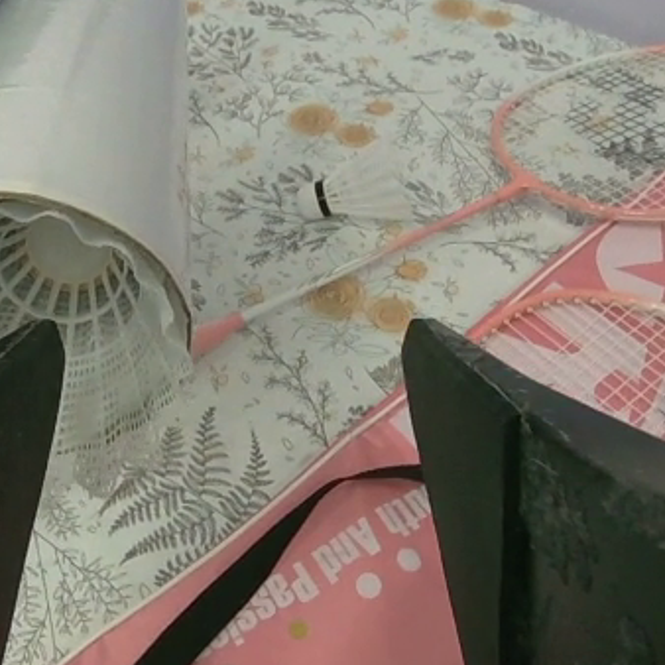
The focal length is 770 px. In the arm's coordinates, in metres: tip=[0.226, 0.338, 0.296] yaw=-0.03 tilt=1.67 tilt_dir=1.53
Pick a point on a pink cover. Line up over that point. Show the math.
Pink cover: pixel (349, 626)
Going straight down, the gripper lands: below the picture
Error right in the picture ≈ 0.014 m
Error up in the picture ≈ 0.037 m
Picture right, in the arm's axes = (cos(yaw), sin(yaw)) = (cos(-0.03), sin(-0.03)) = (1.000, -0.030)
Picture up, in the arm's axes = (-sin(yaw), cos(yaw)) = (0.030, 1.000)
Move = error right × picture right + error up × picture up = 0.014 × (1.000, -0.030) + 0.037 × (0.030, 1.000) = (0.015, 0.037) m
New position = tip + move = (0.226, 0.338) + (0.015, 0.037) = (0.241, 0.375) m
Distance to move = √(0.015² + 0.037²) = 0.040 m
Lined up before the move (within 0.02 m)? 0.040 ≥ 0.02, so no
